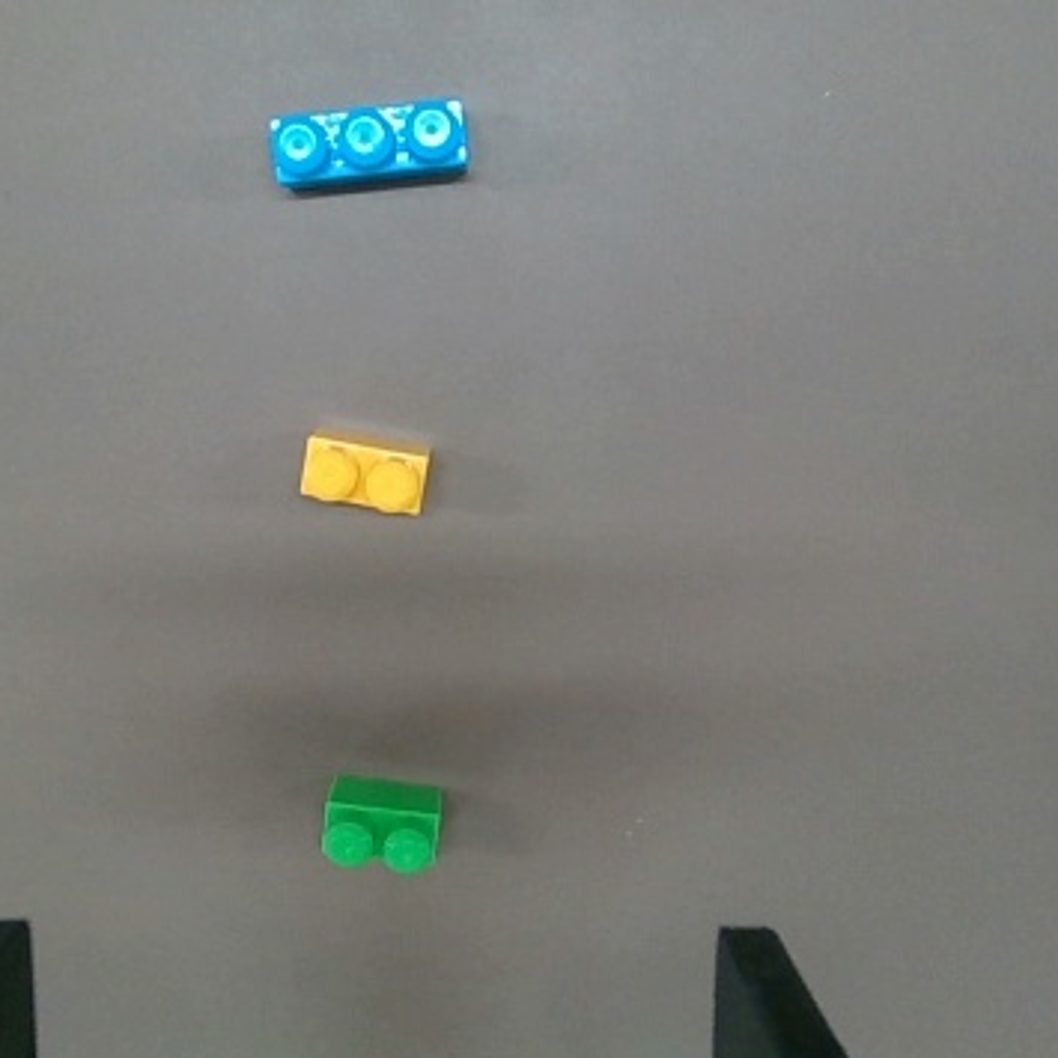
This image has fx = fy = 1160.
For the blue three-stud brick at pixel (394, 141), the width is 3.5 cm.
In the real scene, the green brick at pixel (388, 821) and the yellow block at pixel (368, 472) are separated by 19.1 cm, point to point.
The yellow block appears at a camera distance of 59.4 cm.
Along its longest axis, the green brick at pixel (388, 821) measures 6.2 cm.
